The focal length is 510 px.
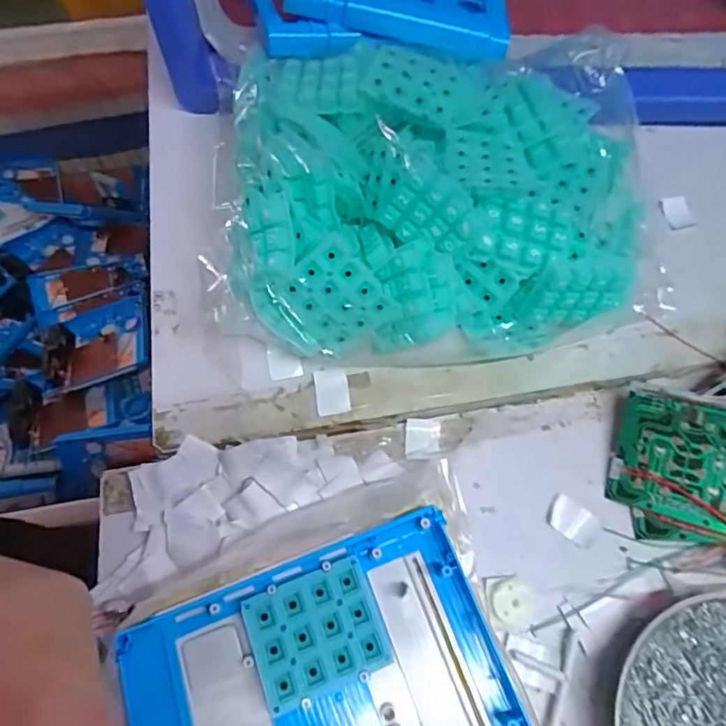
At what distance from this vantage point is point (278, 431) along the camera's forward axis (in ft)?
1.011

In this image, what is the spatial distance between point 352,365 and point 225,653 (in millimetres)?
170

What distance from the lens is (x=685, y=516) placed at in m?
0.290

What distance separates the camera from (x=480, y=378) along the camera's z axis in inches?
12.76

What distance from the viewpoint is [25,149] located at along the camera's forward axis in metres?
1.037

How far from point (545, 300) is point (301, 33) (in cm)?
25.7

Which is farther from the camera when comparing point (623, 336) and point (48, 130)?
point (48, 130)

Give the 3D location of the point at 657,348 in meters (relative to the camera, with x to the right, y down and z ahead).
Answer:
(0.195, -0.010, 0.341)

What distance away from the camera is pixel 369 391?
1.051 feet

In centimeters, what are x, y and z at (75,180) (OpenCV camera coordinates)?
(-63.3, -40.1, 112.9)

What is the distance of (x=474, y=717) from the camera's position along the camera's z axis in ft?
0.783

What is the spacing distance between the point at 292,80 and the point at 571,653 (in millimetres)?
378

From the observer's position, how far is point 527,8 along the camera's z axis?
45.2cm

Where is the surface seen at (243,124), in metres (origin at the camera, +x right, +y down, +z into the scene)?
(-0.080, -0.159, 0.343)

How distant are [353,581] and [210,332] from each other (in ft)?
0.582

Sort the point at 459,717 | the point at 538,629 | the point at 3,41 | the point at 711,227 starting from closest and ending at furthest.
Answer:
the point at 459,717
the point at 538,629
the point at 711,227
the point at 3,41

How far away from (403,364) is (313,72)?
0.668 feet

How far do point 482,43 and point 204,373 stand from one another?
0.296 meters

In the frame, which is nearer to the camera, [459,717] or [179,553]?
[459,717]

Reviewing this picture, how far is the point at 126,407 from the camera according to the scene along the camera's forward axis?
30.70 inches

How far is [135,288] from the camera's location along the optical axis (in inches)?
32.67

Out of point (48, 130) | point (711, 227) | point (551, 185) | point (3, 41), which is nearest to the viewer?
point (551, 185)
